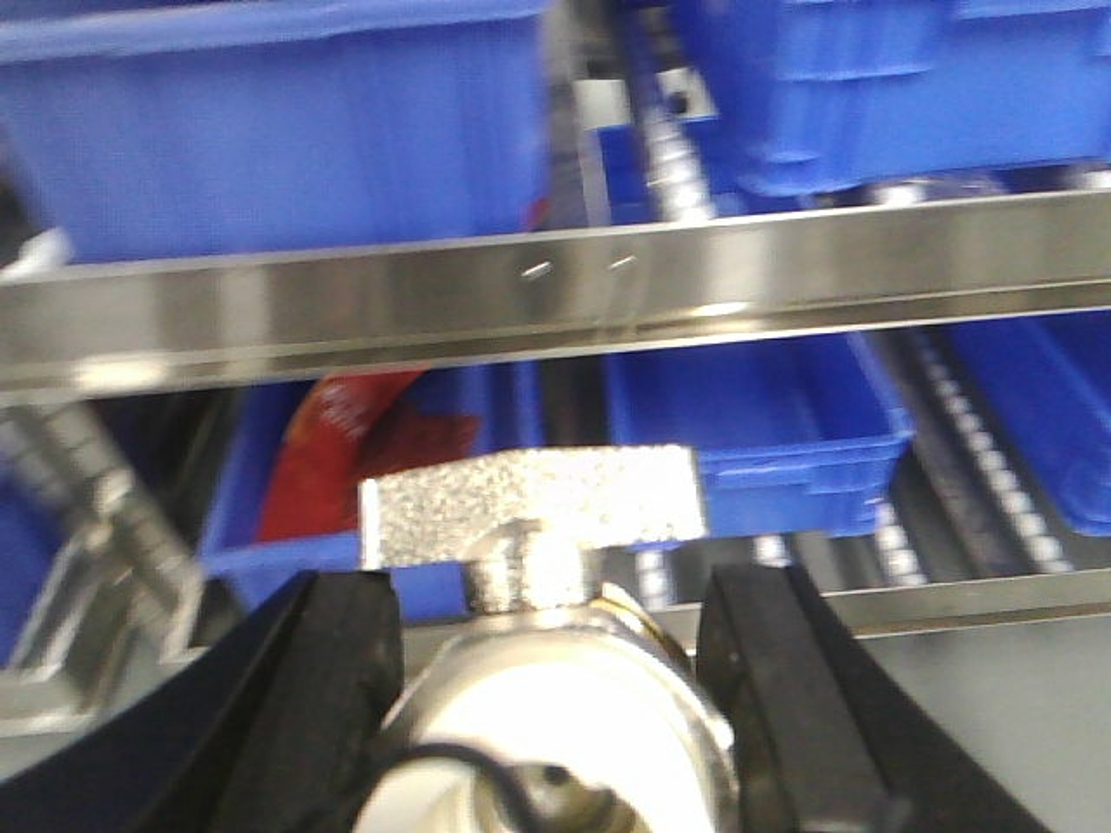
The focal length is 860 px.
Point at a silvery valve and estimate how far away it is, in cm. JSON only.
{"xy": [526, 516], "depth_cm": 12.2}
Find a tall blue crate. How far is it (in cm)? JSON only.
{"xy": [179, 129], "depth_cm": 49.7}
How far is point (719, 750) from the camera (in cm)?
9.8
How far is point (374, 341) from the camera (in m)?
0.596
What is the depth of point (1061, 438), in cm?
102.4
